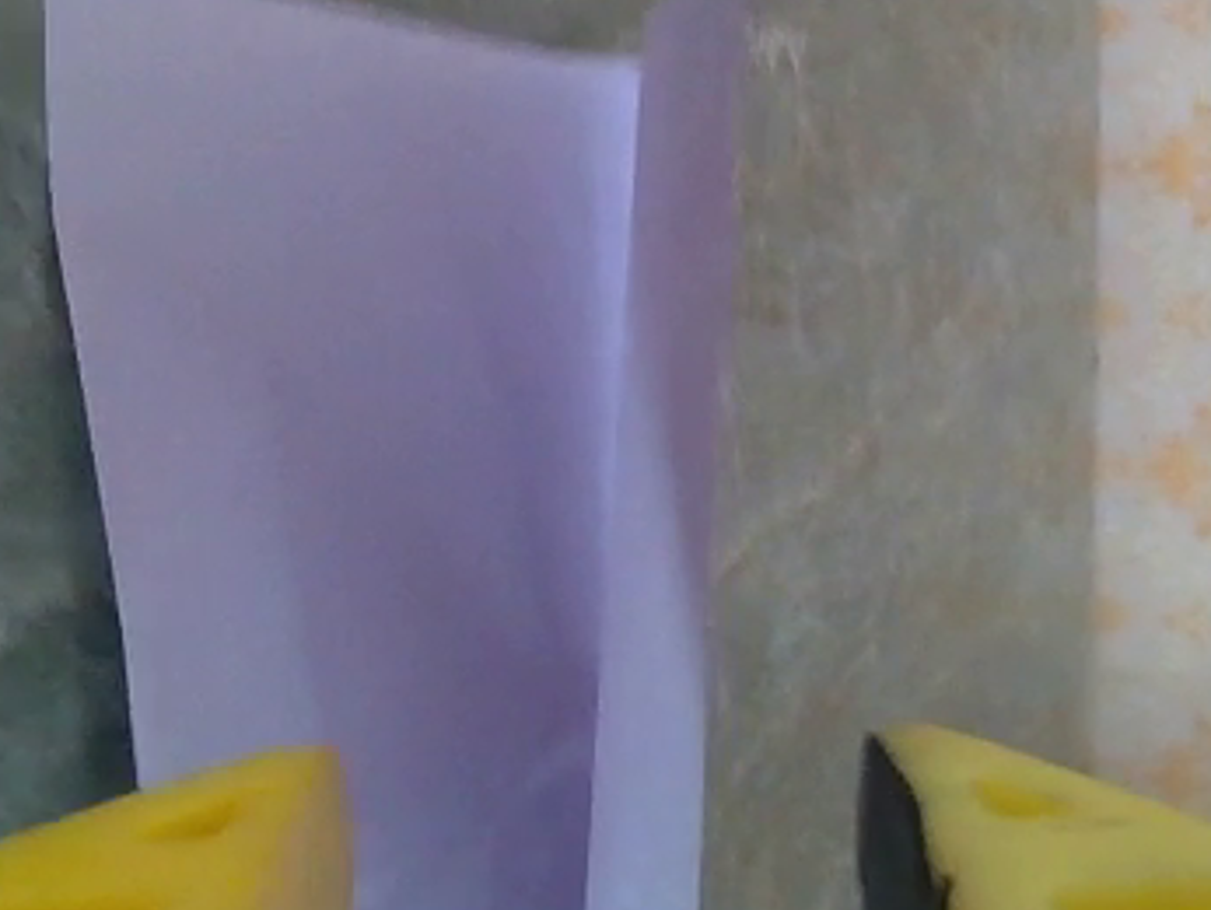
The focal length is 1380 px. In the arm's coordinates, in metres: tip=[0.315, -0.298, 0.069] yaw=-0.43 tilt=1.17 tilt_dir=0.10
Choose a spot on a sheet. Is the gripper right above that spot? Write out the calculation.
Sheet: at (379, 505)
Where the gripper would land: (52, 710)
Gap right in the picture ≈ 0.042 m
Gap up in the picture ≈ 0.013 m
Picture right, in the arm's axes = (cos(yaw), sin(yaw)) = (cos(-0.43), sin(-0.43)) = (0.909, -0.417)
Picture up, in the arm's axes = (-sin(yaw), cos(yaw)) = (0.417, 0.909)
Move = gap right · picture right + gap up · picture up = 0.042 · (0.909, -0.417) + 0.013 · (0.417, 0.909) = (0.044, -0.006) m
Target = tip + move = (0.315, -0.298) + (0.044, -0.006) = (0.359, -0.304) m
Distance to move = √(0.044² + (-0.006)²) = 0.044 m
Lined up (within 0.02 m)? 0.044 ≥ 0.02, so no
